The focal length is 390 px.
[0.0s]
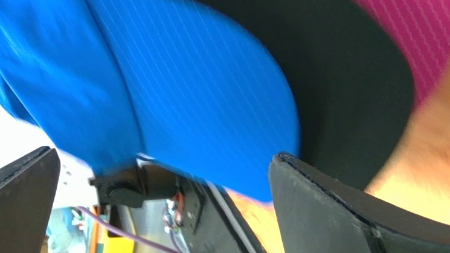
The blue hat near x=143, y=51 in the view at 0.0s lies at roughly seven inches from the camera.
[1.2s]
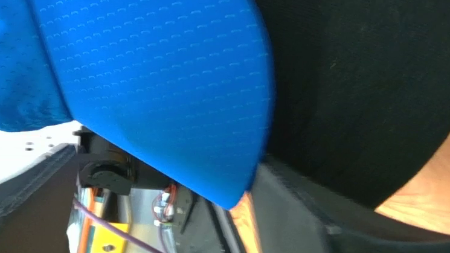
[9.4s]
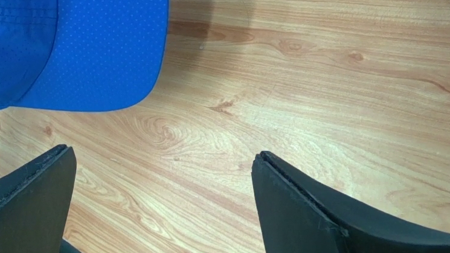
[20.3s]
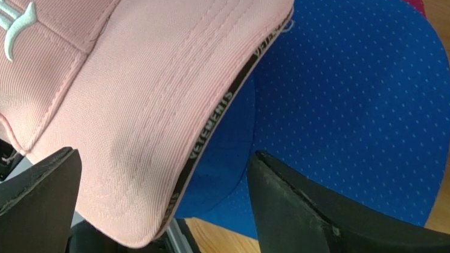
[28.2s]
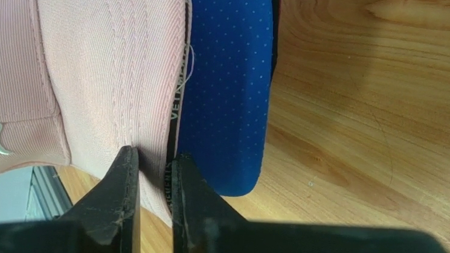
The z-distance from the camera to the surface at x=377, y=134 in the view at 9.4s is eleven inches.
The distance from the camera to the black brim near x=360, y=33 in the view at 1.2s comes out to five inches.
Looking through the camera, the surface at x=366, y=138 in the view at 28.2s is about nine inches away.
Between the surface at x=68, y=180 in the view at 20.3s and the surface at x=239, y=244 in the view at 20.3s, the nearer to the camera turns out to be the surface at x=68, y=180 in the view at 20.3s.
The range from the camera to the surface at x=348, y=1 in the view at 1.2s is five inches.
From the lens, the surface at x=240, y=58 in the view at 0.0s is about seven inches away.
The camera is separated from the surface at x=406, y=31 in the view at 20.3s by six inches.
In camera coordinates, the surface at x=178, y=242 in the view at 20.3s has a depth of twenty-two inches.
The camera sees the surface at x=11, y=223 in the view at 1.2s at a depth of three inches.
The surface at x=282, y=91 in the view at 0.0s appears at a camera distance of eight inches.
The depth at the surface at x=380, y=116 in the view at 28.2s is nine inches.
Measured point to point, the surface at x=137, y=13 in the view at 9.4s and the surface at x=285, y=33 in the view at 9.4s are five inches apart.
